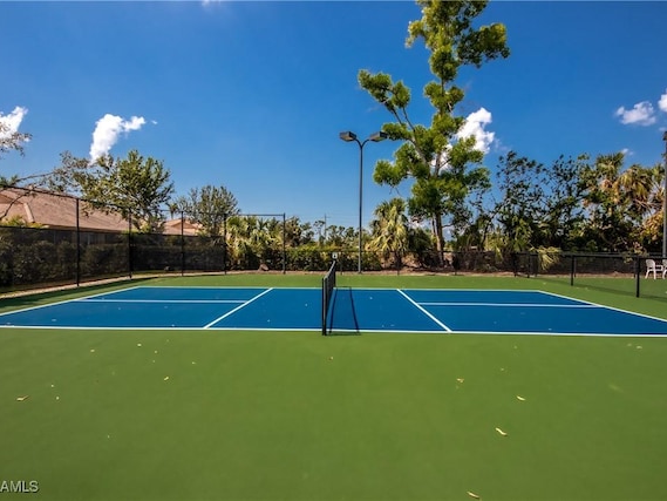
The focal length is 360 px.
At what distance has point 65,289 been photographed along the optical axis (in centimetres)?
1155

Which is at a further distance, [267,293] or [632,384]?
[267,293]

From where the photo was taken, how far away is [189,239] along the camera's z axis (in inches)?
704

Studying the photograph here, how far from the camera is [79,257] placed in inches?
498

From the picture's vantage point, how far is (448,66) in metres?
19.2

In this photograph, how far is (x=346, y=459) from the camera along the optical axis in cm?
248

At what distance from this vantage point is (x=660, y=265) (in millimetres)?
16880

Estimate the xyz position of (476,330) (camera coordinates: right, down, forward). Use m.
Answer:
(2.53, 1.41, 6.42)

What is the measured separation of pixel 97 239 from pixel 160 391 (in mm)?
14518

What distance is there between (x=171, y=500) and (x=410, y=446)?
5.21 feet

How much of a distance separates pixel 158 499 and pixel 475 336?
5.12m

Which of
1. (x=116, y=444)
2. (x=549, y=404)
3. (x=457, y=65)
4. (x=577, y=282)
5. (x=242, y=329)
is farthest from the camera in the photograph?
(x=457, y=65)

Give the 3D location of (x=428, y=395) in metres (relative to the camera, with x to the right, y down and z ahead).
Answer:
(0.92, 1.41, 3.53)

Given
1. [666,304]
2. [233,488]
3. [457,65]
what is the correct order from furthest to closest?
[457,65]
[666,304]
[233,488]

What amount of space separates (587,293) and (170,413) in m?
12.9

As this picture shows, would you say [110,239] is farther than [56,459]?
Yes

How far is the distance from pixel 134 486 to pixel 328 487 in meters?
1.17

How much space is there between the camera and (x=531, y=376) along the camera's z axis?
412cm

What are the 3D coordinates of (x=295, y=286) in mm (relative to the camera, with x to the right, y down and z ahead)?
(-1350, 1313, 13115)

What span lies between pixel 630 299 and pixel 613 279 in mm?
6922

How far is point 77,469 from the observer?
92.6 inches

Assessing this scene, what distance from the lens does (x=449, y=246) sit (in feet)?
65.7

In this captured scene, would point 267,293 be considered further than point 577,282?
No
